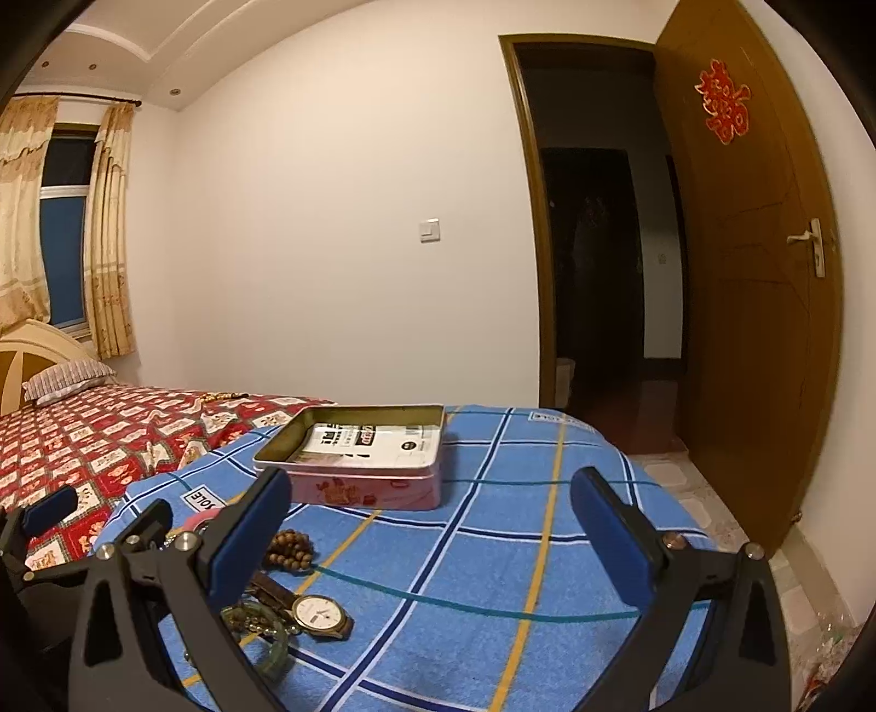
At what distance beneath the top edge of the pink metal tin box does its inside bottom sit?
about 0.042 meters
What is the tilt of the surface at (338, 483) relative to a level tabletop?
about 88 deg
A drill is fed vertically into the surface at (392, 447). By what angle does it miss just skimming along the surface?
about 83 deg
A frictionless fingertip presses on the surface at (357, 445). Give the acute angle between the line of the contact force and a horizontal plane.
about 79 deg
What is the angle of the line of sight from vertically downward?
about 78 deg
